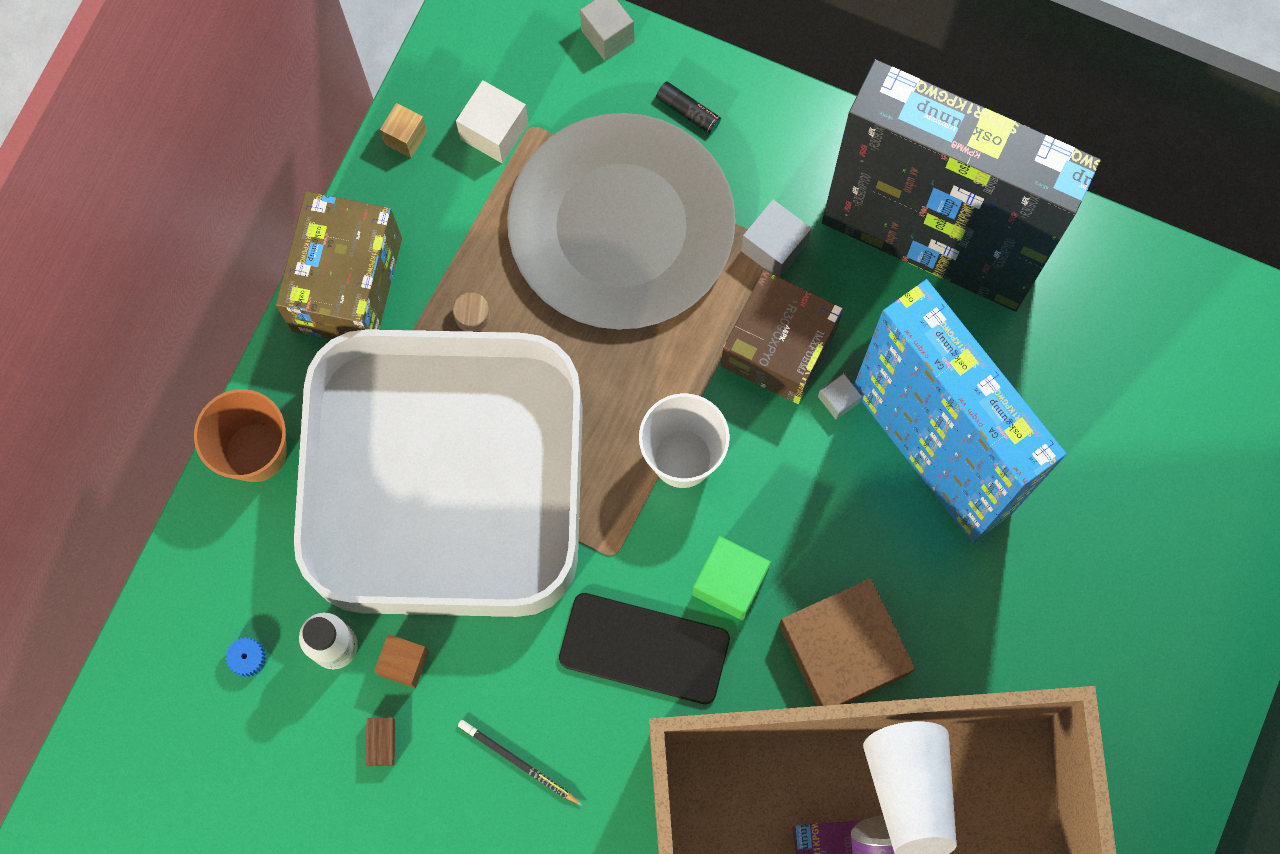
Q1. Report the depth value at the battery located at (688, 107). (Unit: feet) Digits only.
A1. 6.8

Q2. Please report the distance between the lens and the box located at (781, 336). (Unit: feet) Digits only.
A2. 6.4

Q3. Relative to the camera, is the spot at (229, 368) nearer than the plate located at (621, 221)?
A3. no

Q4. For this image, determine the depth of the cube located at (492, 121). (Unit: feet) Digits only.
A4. 6.7

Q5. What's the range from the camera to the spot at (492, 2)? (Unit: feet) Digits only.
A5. 7.0

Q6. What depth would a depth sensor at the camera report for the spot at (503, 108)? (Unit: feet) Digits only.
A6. 6.7

